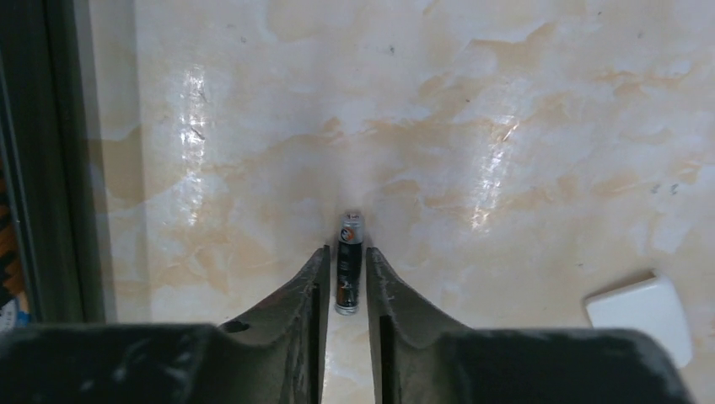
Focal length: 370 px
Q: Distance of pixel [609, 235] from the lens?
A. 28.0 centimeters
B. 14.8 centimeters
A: B. 14.8 centimeters
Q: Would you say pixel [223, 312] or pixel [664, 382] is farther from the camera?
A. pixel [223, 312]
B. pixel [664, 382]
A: A. pixel [223, 312]
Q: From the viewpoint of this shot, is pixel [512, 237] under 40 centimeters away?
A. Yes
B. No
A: A. Yes
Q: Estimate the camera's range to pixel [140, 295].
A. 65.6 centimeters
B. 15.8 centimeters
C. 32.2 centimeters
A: B. 15.8 centimeters
